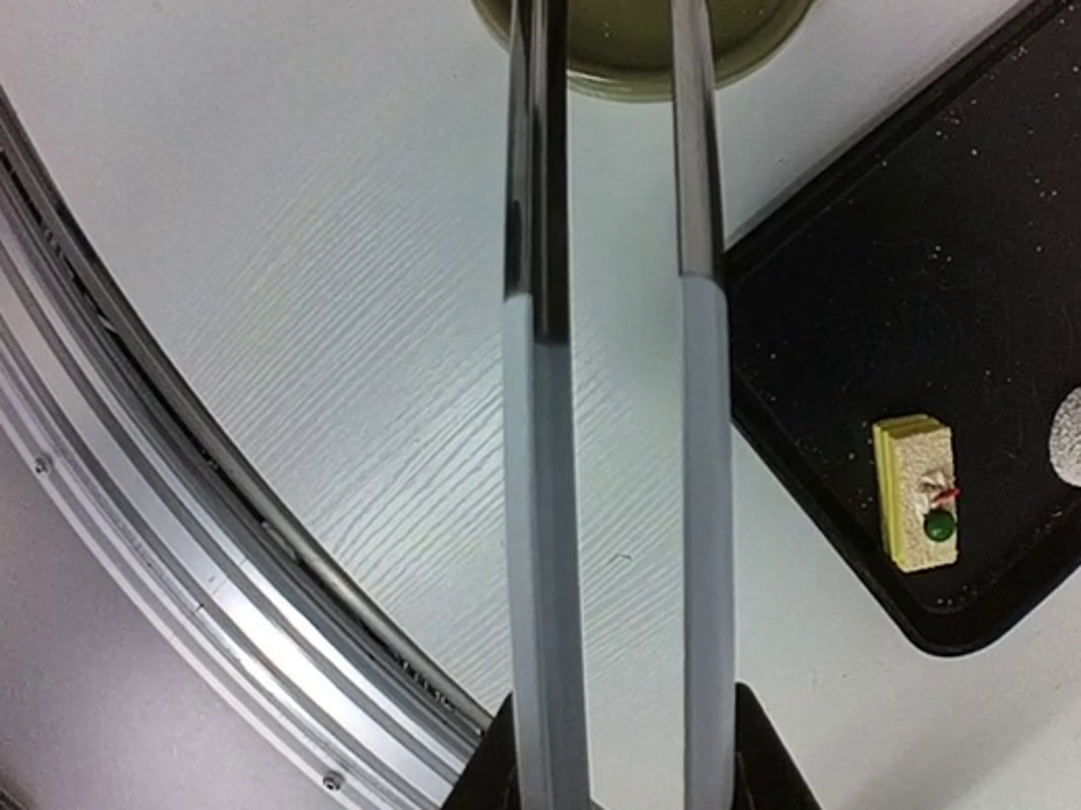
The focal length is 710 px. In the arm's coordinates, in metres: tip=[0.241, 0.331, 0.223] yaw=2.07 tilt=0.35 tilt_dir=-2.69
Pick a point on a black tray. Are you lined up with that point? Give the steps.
Black tray: pixel (974, 268)
Spot straight below the gripper: (620, 419)
Offset right in the image ≈ 0.168 m
Offset up in the image ≈ 0.069 m
Image right, in the arm's axes = (cos(yaw), sin(yaw)) = (cos(2.07), sin(2.07)) = (-0.479, 0.878)
Image up, in the arm's axes = (-sin(yaw), cos(yaw)) = (-0.878, -0.479)
Move = offset right × image right + offset up × image up = 0.168 × (-0.479, 0.878) + 0.069 × (-0.878, -0.479) = (-0.141, 0.114) m
Target = tip + move = (0.241, 0.331) + (-0.141, 0.114) = (0.100, 0.445) m
Distance to move = √((-0.141)² + 0.114²) = 0.181 m
Lined up (within 0.02 m)? 0.181 ≥ 0.02, so no
